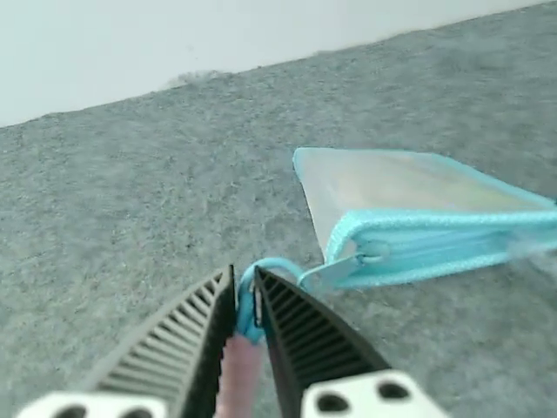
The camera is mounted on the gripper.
<question>please estimate depth for the white wall at [175, 36]
Use cm. No need to be exact.</question>
<answer>~38cm</answer>
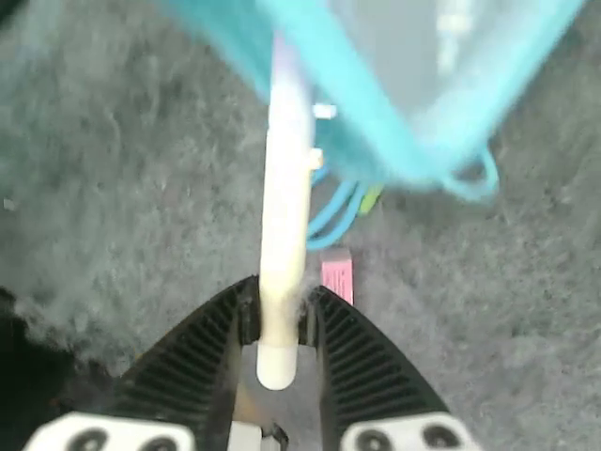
<question>please estimate depth for the surface at [114, 124]
Use cm. No need to be exact.</question>
<answer>~20cm</answer>
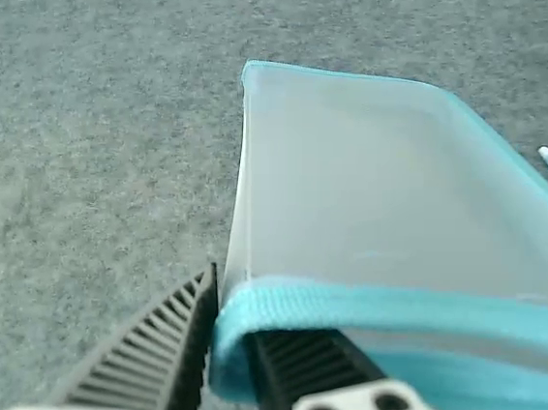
<question>please estimate depth for the grey tabletop at [83, 163]
Use cm. No need to be exact.</question>
<answer>~25cm</answer>
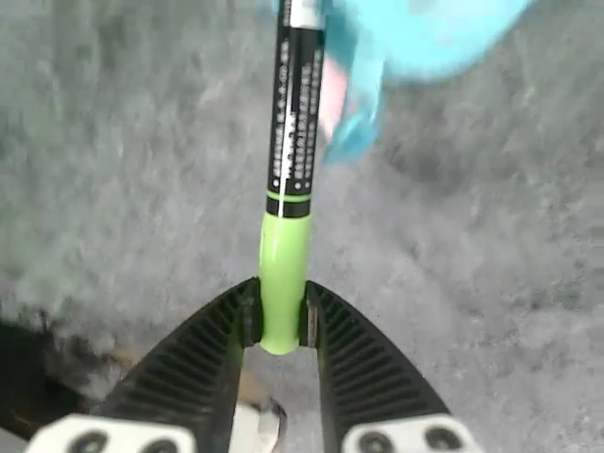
<question>please estimate depth for the surface at [157, 159]
Use cm. No need to be exact.</question>
<answer>~19cm</answer>
